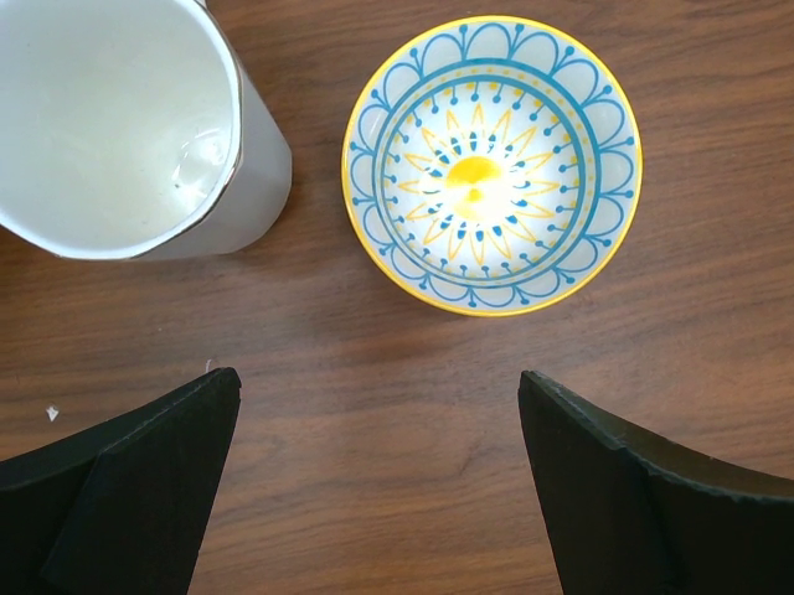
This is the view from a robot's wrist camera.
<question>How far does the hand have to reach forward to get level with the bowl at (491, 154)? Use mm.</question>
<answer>~130 millimeters</answer>
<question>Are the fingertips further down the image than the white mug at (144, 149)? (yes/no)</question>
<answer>Yes</answer>
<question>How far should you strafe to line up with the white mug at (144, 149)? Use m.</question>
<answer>Left by 0.108 meters</answer>
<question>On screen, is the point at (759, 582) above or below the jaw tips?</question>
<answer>Below</answer>
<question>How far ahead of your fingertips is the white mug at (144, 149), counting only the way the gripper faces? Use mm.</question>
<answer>~115 millimeters</answer>
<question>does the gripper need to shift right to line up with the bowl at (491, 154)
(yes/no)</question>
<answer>Yes</answer>
